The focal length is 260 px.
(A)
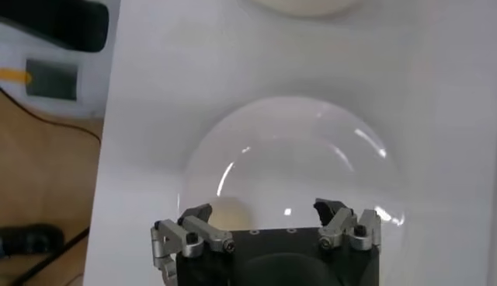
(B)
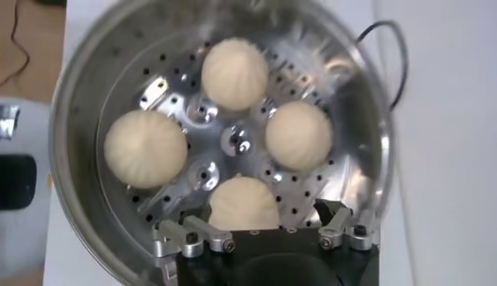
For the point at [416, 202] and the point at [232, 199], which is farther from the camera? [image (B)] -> That's the point at [416, 202].
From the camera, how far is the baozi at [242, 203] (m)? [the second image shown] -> That's 0.239 meters.
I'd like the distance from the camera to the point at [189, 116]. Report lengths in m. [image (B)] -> Around 0.279 meters.
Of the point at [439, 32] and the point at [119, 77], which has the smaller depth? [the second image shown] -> Should be the point at [119, 77].
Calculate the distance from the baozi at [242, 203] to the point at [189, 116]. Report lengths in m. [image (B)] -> About 0.112 meters, straight-line.
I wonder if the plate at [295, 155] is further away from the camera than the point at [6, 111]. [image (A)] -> Nope
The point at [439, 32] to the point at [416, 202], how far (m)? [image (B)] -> Approximately 0.306 meters.
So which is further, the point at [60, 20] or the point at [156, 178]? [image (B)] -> The point at [60, 20] is deeper.
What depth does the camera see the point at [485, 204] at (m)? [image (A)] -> 0.399 meters, roughly.
